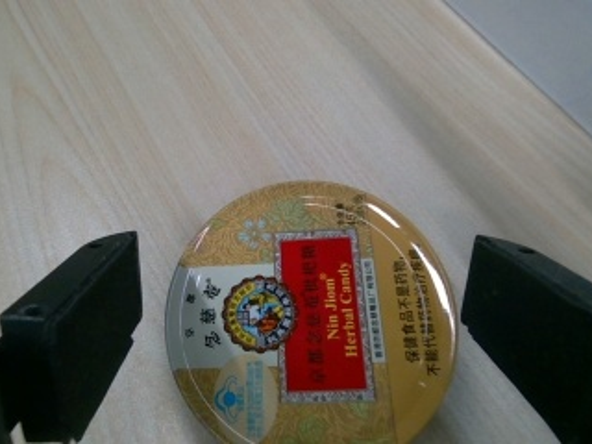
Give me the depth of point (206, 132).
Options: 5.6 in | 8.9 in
5.6 in

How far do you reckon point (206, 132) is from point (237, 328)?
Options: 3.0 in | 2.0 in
3.0 in

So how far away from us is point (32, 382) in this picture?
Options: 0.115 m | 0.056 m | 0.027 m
0.056 m

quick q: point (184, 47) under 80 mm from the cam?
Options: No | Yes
No

